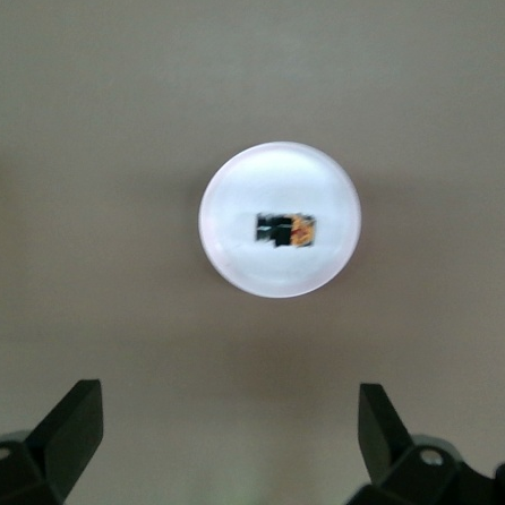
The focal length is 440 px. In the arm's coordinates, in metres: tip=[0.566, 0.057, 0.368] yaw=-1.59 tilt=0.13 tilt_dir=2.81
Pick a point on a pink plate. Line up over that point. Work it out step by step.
Pink plate: pixel (280, 171)
Going straight down, the gripper lands at: (262, 214)
Gap right in the picture ~ 0.020 m
Gap up in the picture ~ 0.050 m
Picture right, in the arm's axes = (cos(yaw), sin(yaw)) = (cos(-1.59), sin(-1.59)) = (-0.019, -1.000)
Picture up, in the arm's axes = (-sin(yaw), cos(yaw)) = (1.000, -0.019)
Move = gap right * picture right + gap up * picture up = 0.020 * (-0.019, -1.000) + 0.050 * (1.000, -0.019) = (0.050, -0.021) m
Target = tip + move = (0.566, 0.057) + (0.050, -0.021) = (0.616, 0.036) m
Distance to move = sqrt(0.050**2 + (-0.021)**2) = 0.054 m
Lined up before the move (within 0.02 m)? 0.054 >= 0.02, so no
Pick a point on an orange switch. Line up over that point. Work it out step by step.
Orange switch: pixel (287, 230)
Going straight down, the gripper lands at: (262, 214)
Gap right in the picture ~ 0.028 m
Gap up in the picture ~ -0.018 m
Picture right, in the arm's axes = (cos(yaw), sin(yaw)) = (cos(-1.59), sin(-1.59)) = (-0.019, -1.000)
Picture up, in the arm's axes = (-sin(yaw), cos(yaw)) = (1.000, -0.019)
Move = gap right * picture right + gap up * picture up = 0.028 * (-0.019, -1.000) + (-0.018) * (1.000, -0.019) = (-0.019, -0.028) m
Target = tip + move = (0.566, 0.057) + (-0.019, -0.028) = (0.547, 0.029) m
Distance to move = sqrt((-0.019)**2 + (-0.028)**2) = 0.034 m
Lined up before the move (within 0.02 m)? 0.034 >= 0.02, so no
